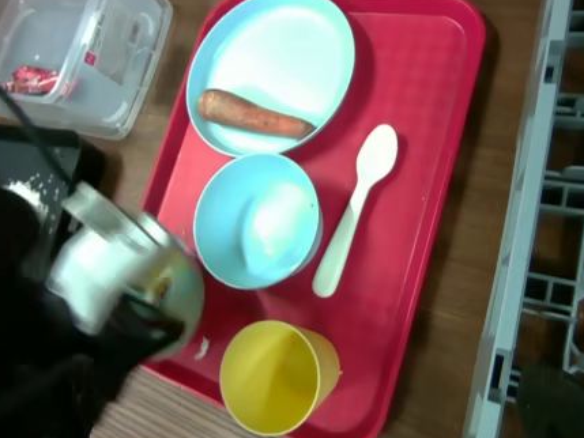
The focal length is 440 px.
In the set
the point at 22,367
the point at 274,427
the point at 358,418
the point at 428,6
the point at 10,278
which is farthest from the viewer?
the point at 428,6

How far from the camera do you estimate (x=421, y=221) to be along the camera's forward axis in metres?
0.367

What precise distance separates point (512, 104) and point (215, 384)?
14.15 inches

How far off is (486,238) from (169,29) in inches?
17.13

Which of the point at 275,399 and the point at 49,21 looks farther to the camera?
the point at 49,21

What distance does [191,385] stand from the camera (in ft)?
1.345

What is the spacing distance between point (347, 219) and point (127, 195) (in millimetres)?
266

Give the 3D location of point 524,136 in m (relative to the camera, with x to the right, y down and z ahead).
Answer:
(0.159, -0.056, 0.294)

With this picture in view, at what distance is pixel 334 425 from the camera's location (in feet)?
1.184

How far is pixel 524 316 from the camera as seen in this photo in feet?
1.057

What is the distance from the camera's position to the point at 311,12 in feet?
1.460

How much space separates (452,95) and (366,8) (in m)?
0.129

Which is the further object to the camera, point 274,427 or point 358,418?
point 358,418

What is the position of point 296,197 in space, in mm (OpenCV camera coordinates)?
(4, -20, 415)

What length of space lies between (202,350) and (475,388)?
247 mm

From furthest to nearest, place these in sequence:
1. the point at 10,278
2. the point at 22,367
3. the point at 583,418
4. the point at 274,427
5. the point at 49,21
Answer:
the point at 49,21 → the point at 274,427 → the point at 22,367 → the point at 10,278 → the point at 583,418

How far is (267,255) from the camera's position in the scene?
1.367 ft

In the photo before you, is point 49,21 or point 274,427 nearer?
point 274,427

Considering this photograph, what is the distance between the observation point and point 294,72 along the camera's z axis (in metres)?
0.445

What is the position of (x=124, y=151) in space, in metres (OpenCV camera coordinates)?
(-0.196, -0.079, 0.524)

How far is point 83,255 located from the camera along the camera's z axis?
274mm

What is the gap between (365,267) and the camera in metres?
0.378

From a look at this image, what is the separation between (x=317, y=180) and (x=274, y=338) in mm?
150
